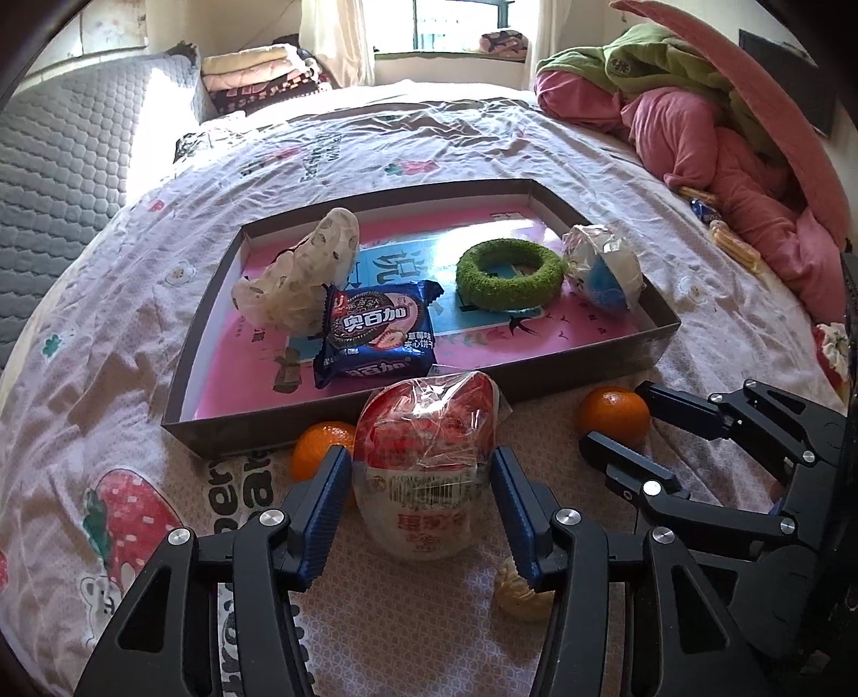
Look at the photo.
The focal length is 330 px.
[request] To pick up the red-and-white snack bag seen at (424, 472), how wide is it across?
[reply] 4.7 cm
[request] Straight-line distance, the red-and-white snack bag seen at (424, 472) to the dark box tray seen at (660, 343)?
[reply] 16.1 cm
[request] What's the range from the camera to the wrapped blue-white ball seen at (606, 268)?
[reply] 16.8 cm
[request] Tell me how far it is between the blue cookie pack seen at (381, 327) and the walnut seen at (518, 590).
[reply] 14.0 cm
